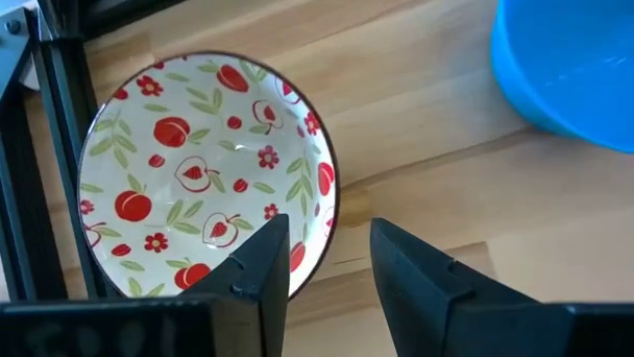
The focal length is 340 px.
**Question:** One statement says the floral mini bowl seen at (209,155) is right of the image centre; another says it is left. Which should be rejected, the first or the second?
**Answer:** the first

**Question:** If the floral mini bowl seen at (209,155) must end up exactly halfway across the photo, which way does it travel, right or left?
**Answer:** right

